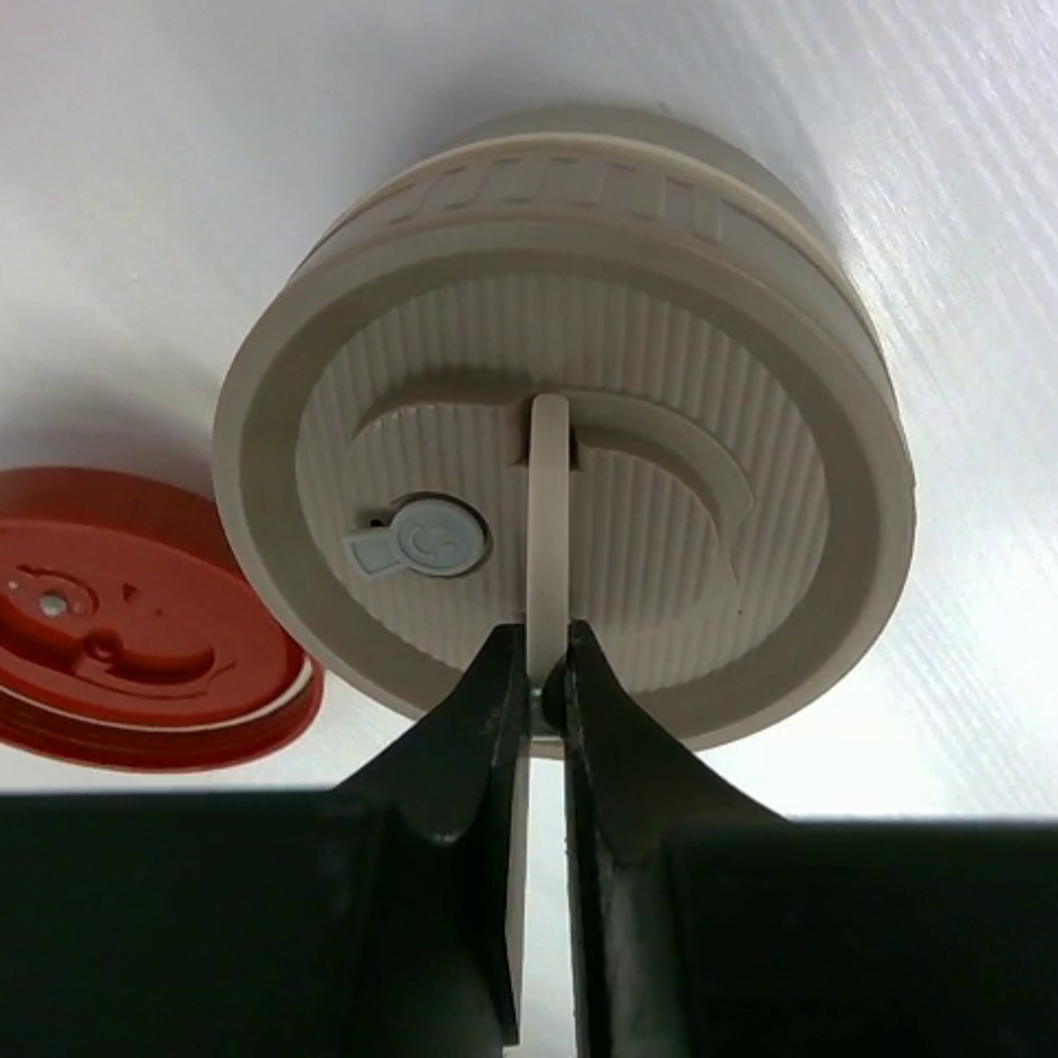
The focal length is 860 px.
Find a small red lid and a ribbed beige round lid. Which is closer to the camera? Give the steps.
Small red lid: pixel (67, 607), depth ~ 23.4 cm
Ribbed beige round lid: pixel (605, 258), depth ~ 11.3 cm
Depths: 11.3 < 23.4
Answer: ribbed beige round lid
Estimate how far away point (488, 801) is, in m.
0.07
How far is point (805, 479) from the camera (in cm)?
13.3
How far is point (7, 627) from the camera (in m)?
0.24
